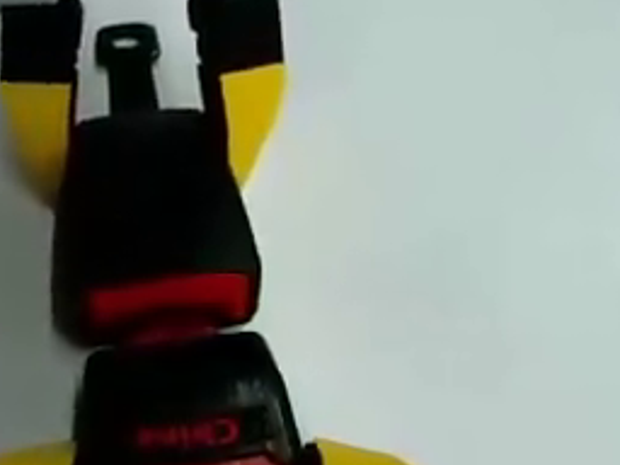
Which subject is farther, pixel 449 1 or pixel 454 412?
pixel 449 1

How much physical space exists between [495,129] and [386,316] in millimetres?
125

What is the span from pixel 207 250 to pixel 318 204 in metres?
0.066

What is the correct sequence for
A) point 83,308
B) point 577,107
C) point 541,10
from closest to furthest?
point 83,308, point 577,107, point 541,10

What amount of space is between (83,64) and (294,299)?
0.139 meters

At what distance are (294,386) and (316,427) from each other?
1.4cm

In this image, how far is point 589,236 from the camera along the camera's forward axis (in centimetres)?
21.7

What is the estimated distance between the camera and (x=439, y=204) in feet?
0.665

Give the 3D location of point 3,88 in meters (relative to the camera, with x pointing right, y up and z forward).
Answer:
(-0.086, 0.041, 0.124)

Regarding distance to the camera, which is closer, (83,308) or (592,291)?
(83,308)

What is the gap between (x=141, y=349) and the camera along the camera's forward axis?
12.2cm

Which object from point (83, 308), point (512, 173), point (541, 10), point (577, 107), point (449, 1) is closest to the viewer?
point (83, 308)

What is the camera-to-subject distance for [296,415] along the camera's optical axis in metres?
0.143

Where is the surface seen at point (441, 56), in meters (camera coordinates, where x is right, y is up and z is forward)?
(0.077, 0.094, 0.268)

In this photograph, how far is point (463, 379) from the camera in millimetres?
163

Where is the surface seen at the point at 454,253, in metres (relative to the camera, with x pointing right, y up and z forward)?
(0.055, -0.008, 0.191)

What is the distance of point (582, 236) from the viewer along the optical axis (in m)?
0.216

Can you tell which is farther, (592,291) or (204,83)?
(592,291)

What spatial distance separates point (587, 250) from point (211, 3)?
0.617 ft

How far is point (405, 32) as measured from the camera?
0.273 meters

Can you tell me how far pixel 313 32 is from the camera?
0.827ft

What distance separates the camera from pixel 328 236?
0.595ft

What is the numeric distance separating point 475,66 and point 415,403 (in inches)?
7.68
